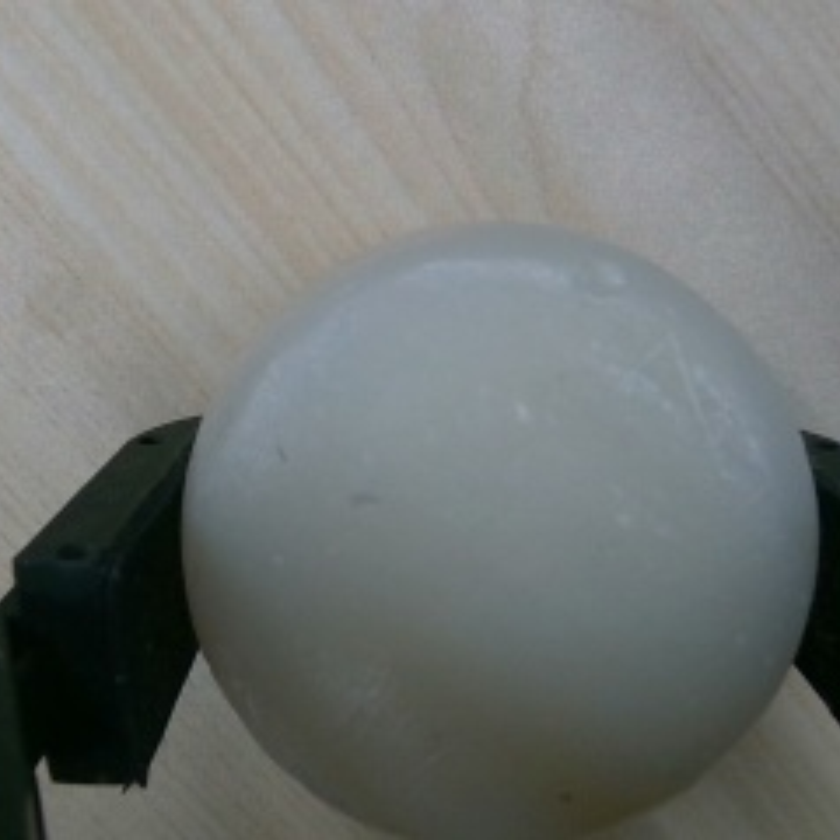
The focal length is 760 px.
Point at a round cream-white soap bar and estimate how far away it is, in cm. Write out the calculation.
Position in the image: (498, 509)
Opposite edges: (278, 761), (718, 320)
Size in pixels = sqrt((718 - 278)^2 + (761 - 320)^2) = 623 px
Physical size: about 6.2 cm
Distance from the camera = focal length * physical size / size in pixels = 760 * 6.2 / 623 = 7.6 cm
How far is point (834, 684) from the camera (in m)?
0.080
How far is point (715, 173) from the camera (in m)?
0.104
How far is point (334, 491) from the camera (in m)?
0.070
